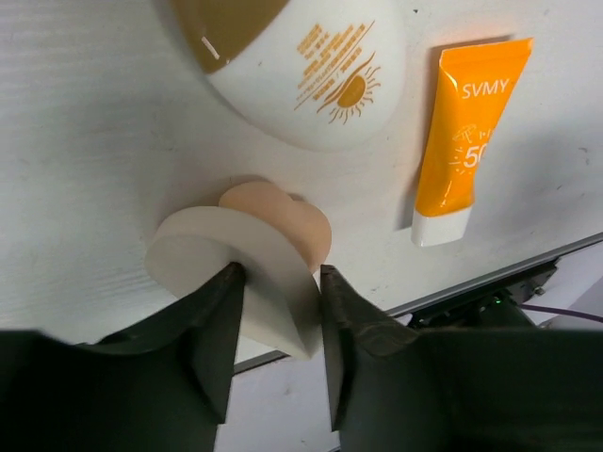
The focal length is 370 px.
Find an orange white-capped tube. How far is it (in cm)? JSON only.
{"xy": [478, 75], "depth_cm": 15.7}
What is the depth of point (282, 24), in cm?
10.0
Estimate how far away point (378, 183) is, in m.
0.202
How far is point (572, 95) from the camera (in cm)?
21.8
